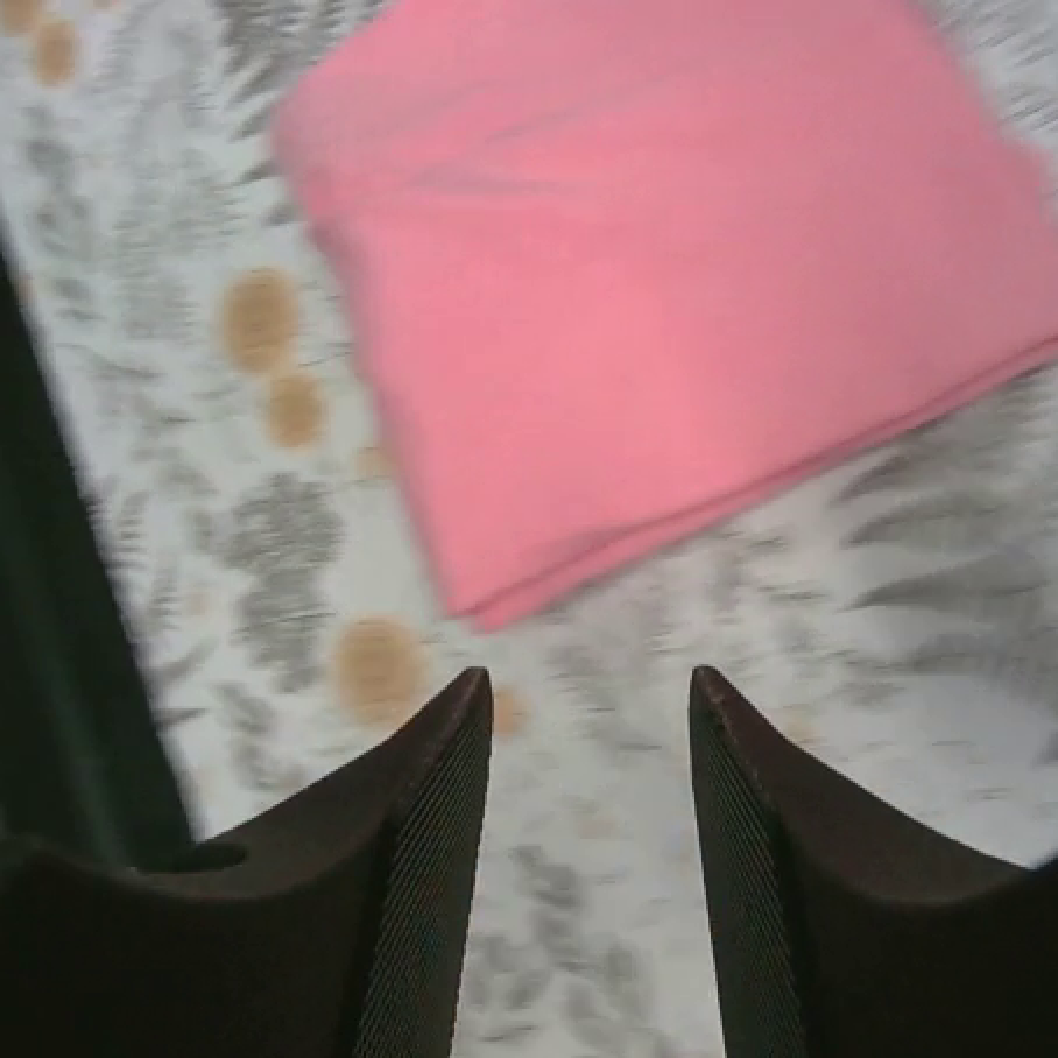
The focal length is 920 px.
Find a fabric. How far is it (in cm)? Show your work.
Pixel: (667, 257)
Edge pixels: (361, 357), (959, 68)
Span in the image = sqrt((959 - 361)^2 + (357 - 68)^2) = 664 px
Actual span ≈ 19.0 cm
Depth = focal length * actual span / span in the image = 920 * 19.0 / 664 = 26.3 cm
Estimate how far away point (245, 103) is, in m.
0.358
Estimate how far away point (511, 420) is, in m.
0.269
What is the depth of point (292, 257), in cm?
35.0
